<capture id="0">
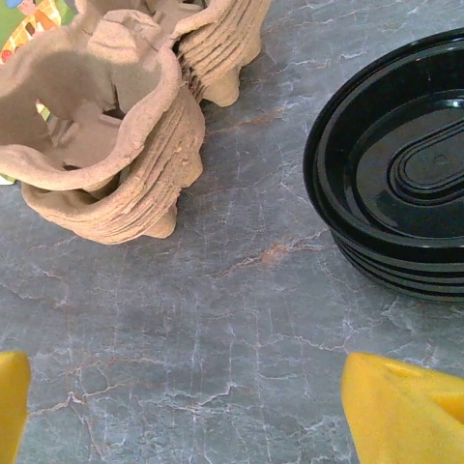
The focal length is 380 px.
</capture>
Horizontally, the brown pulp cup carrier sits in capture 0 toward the left.
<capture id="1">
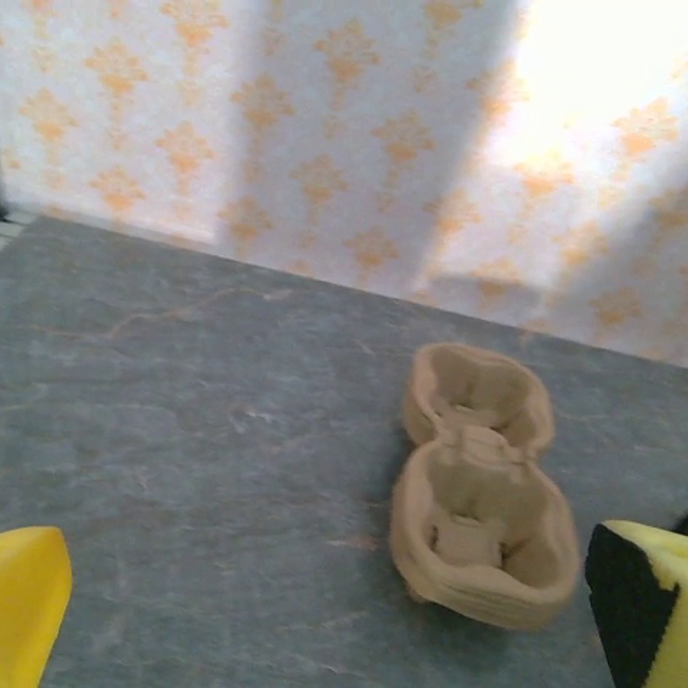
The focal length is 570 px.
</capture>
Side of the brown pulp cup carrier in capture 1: right.
